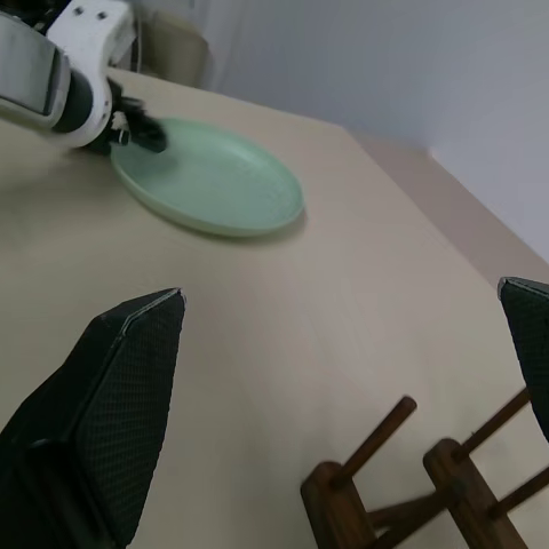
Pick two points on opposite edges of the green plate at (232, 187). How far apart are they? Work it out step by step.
Physical size ≈ 19.0 cm
Endpoints: (115, 148), (300, 210)
Apparent size = √((300 - 115)² + (210 - 148)²) = 195 px
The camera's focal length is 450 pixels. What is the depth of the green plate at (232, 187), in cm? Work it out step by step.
Distance from the camera = focal length × physical size / apparent size = 450 × 19.0 / 195 = 43.8 cm
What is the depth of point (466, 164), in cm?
77.1
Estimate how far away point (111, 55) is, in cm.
35.7
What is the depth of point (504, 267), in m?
0.61
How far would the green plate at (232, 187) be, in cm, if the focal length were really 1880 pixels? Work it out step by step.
Distance from the camera = focal length × physical size / apparent size = 1880 × 19.0 / 195 = 183.2 cm
